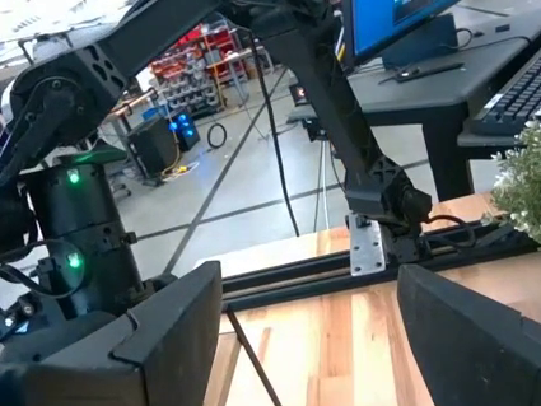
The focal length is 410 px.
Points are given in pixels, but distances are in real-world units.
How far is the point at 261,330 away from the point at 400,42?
81.5 cm

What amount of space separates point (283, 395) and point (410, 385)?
146mm

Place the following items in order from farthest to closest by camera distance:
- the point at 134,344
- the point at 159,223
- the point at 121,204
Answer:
1. the point at 121,204
2. the point at 159,223
3. the point at 134,344

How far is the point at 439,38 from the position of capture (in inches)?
39.72

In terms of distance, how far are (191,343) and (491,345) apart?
0.05 meters

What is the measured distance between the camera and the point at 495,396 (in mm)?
67

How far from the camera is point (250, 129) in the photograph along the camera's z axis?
495.2cm

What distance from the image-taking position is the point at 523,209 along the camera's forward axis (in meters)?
0.39

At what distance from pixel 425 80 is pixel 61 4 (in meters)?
5.40

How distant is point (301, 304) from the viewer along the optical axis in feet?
2.02

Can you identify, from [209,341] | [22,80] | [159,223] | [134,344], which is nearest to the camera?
[134,344]

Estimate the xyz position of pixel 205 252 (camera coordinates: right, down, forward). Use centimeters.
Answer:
(-44.4, 34.0, 282.3)

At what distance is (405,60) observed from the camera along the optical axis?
3.471 feet

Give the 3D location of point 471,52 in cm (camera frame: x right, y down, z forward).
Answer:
(46.2, -34.5, 94.2)

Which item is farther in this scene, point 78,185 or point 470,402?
point 78,185

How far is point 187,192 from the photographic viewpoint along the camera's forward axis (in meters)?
4.03

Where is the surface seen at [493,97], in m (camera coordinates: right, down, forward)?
(0.438, -0.208, 0.805)

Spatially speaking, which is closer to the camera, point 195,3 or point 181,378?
point 181,378

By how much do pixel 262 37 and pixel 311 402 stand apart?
403mm

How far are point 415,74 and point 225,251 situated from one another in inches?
79.31

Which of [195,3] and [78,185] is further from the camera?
[195,3]

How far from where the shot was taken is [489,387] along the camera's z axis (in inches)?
2.69

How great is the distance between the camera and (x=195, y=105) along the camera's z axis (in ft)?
16.41
